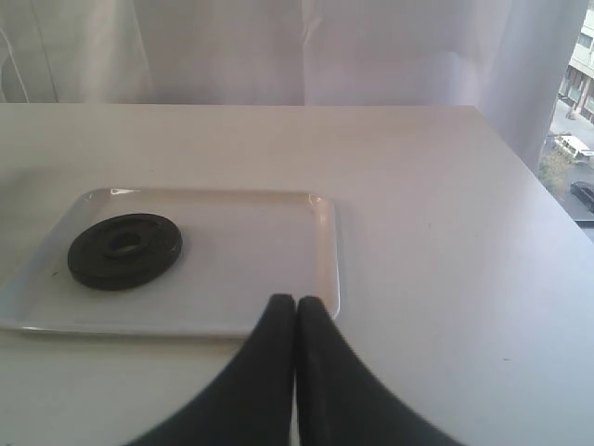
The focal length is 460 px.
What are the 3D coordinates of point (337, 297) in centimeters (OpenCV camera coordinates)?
(2.8, 6.4, 31.3)

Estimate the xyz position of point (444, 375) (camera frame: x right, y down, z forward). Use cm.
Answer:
(8.3, 9.6, 26.0)

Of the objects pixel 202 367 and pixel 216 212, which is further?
pixel 216 212

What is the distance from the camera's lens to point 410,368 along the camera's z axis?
0.27m

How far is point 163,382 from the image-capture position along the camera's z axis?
26.4 cm

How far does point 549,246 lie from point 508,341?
10.9cm

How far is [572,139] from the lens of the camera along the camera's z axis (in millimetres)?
1925

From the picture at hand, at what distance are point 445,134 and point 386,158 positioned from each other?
9.1 centimetres

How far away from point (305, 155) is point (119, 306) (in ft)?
0.85

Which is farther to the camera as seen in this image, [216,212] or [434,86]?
[434,86]

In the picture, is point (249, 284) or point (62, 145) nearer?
point (249, 284)

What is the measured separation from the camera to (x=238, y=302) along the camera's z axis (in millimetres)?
317

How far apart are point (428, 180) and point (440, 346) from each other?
201mm

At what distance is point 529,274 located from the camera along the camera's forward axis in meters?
0.32

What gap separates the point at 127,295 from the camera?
1.074 feet

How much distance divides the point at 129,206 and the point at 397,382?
0.29 meters

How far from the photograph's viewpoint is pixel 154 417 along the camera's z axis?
0.24 meters

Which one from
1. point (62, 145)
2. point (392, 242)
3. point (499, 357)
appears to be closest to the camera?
point (499, 357)

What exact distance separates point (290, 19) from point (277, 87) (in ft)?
0.31

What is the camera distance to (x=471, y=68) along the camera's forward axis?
2.000ft

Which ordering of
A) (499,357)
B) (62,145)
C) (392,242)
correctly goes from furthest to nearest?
(62,145) > (392,242) > (499,357)

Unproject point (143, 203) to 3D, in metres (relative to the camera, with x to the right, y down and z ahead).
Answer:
(-0.142, -0.001, 0.426)

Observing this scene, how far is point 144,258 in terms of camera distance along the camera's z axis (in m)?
0.34
